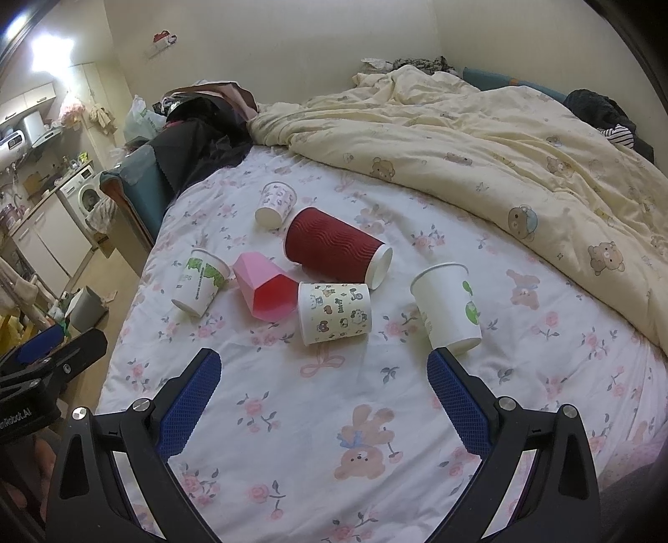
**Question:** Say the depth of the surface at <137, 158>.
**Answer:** 46.7 cm

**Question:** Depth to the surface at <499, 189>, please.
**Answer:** 31.1 cm

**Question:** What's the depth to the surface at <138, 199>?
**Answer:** 47.7 cm

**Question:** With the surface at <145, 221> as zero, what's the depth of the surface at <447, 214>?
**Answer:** -13.0 cm

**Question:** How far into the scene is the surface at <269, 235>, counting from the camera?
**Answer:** 45.2 cm

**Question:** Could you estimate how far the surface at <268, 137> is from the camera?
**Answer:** 79.5 cm

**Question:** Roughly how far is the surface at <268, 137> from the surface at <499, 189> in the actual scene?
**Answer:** 76.0 cm

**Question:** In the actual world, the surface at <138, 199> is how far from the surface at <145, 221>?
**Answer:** 5.8 cm

